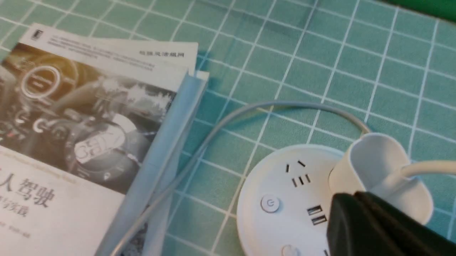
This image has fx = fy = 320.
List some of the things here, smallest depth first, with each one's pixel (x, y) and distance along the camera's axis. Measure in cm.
1. white power plug: [284, 205]; 27.3 cm
2. white round power strip: [284, 203]; 27.3 cm
3. book: [82, 119]; 30.1 cm

